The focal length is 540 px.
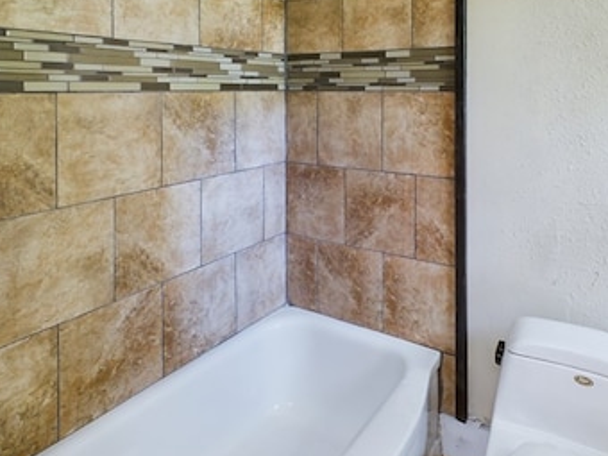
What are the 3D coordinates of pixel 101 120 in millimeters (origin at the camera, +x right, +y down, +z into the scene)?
(-534, -276, 1591)

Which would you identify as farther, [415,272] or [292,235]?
[292,235]

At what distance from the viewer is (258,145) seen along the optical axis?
2113 millimetres

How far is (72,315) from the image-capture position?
1.51 metres

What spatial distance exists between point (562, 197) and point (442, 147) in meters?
0.43

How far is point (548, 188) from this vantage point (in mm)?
1619

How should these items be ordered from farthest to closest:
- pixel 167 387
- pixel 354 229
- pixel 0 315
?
pixel 354 229, pixel 167 387, pixel 0 315

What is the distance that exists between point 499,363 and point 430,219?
1.81 ft

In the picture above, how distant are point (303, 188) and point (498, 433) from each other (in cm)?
121

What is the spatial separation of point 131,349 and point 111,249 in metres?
0.31

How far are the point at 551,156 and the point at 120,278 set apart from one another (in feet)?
4.37

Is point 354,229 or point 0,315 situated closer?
point 0,315

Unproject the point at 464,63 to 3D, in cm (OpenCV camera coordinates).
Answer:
(51, -51, 174)

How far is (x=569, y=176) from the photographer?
1576mm

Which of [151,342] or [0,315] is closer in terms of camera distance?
[0,315]

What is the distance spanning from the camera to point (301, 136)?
7.19 ft

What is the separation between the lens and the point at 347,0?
2026 mm

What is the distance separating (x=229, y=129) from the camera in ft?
6.52

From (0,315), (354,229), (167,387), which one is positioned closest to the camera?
(0,315)

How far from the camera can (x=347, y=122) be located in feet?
6.68

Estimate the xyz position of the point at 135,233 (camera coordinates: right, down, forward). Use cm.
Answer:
(-49, 3, 167)

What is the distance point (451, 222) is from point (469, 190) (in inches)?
4.9

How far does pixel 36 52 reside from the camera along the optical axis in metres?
1.45
